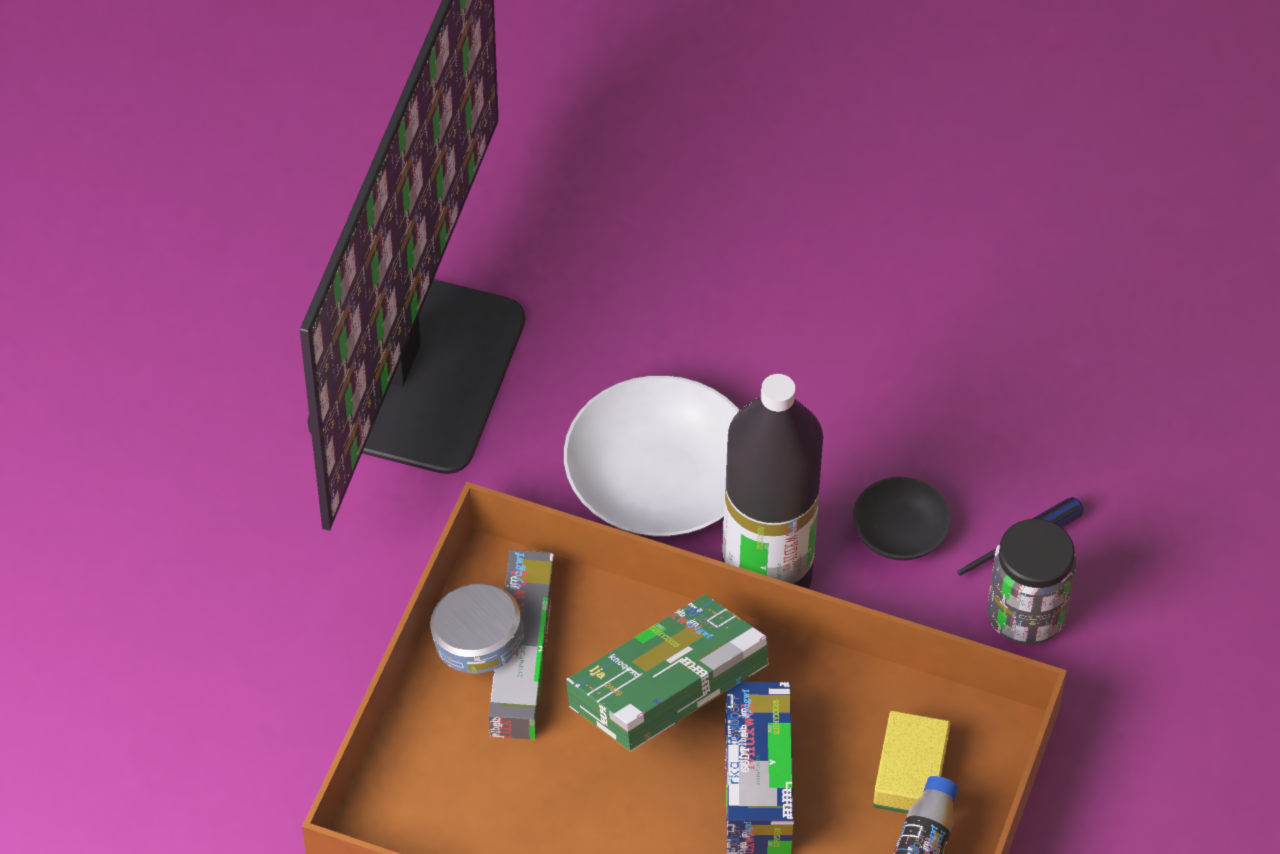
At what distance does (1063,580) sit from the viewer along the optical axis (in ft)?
11.859

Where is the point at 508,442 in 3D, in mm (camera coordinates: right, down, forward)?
(-130, 15, 3819)

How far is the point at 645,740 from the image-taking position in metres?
3.524

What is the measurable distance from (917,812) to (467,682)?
45.4 centimetres

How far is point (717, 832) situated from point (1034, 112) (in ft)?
3.037

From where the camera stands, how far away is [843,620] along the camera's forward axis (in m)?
3.647

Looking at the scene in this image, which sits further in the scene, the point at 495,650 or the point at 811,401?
the point at 811,401

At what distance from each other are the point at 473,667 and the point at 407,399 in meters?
0.350

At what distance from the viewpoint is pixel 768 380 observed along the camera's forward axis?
3483 millimetres

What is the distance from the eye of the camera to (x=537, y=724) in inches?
143.05

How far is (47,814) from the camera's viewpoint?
3.580 meters

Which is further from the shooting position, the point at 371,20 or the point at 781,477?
the point at 371,20

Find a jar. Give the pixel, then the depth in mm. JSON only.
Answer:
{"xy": [1031, 581], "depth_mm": 3597}

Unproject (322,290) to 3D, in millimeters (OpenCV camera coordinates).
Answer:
(-280, -120, 3408)

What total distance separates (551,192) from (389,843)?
0.776 m

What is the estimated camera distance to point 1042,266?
394.6cm

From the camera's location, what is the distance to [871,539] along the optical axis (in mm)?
3749

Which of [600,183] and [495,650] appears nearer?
[495,650]
